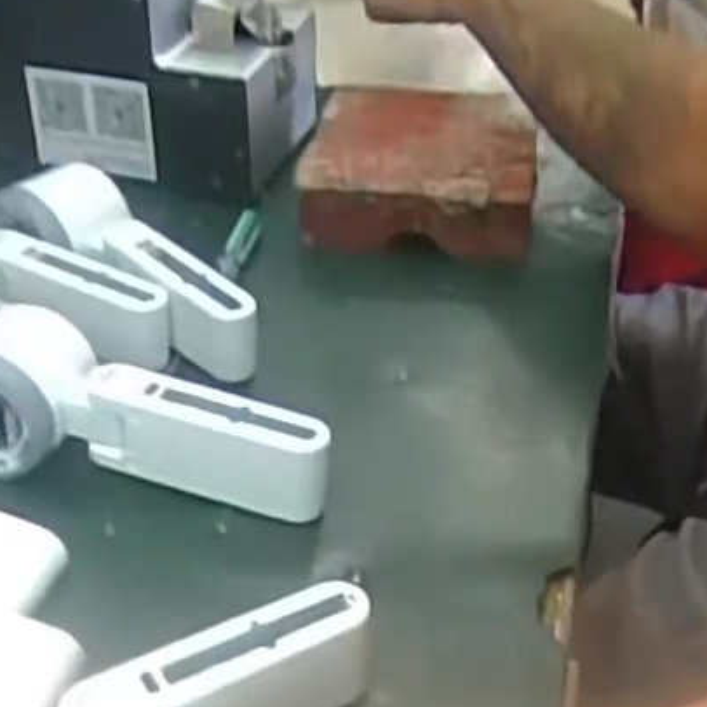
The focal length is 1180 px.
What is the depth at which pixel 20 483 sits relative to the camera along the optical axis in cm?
49.0

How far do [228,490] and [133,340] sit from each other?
0.394ft

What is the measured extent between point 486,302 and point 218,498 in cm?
20.9

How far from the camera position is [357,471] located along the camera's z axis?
0.52 metres

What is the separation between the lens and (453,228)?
644 mm

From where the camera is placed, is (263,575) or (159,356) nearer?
(263,575)

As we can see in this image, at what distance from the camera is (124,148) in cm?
71.5

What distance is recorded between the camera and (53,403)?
0.50 meters

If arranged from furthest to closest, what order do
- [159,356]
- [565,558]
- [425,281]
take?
[425,281] > [159,356] > [565,558]

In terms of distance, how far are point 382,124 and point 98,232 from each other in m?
0.21

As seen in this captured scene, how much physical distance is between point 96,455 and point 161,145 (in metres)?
0.27

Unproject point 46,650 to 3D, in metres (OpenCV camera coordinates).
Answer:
(-0.103, 0.100, 0.407)

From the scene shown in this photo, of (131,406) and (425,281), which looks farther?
(425,281)

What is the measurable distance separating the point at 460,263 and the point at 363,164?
0.285 ft

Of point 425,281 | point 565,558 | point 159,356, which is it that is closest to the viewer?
point 565,558

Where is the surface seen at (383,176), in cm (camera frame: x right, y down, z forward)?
(1.7, -9.8, 65.5)

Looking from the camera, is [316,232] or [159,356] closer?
[159,356]

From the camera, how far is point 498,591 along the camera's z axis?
1.489 ft

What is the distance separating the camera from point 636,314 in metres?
0.92

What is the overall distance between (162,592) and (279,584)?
0.05 metres

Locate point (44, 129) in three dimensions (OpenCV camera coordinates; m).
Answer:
(-0.182, -0.132, 0.712)

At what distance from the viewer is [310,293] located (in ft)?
2.04

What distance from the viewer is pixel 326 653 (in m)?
0.38
